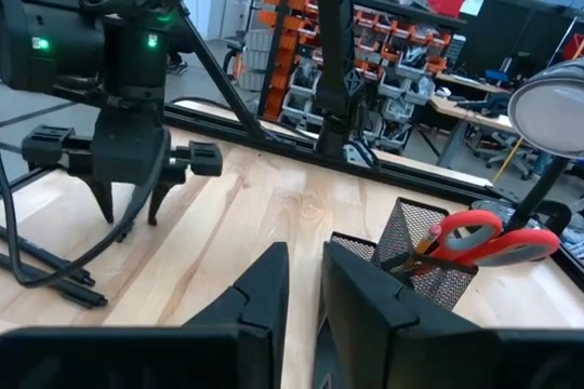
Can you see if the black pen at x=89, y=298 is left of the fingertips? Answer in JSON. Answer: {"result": true}
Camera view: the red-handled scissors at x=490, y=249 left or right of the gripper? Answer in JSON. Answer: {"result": "right"}
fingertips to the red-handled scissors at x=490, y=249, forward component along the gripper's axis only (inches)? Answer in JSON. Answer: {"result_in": 4.3}
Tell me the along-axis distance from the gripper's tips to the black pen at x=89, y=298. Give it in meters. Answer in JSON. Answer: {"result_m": 0.140}
